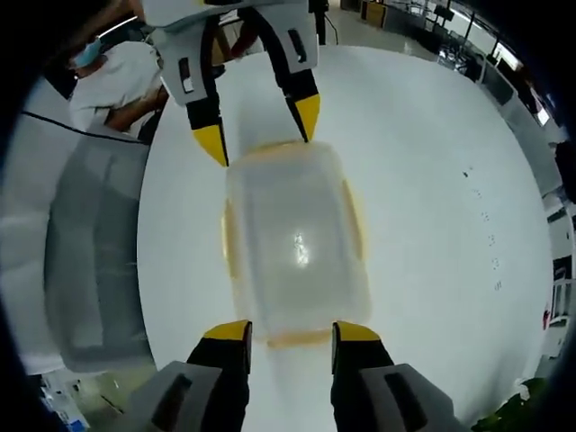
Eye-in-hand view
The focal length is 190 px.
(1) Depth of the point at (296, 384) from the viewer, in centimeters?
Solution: Approximately 17.9 cm
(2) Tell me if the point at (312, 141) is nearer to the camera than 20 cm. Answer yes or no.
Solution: No
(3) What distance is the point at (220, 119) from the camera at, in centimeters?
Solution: Approximately 11.9 cm
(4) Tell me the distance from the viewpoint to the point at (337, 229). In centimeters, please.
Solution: Approximately 22.0 cm
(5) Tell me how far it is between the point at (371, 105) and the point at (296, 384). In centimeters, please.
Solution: Approximately 44.9 cm
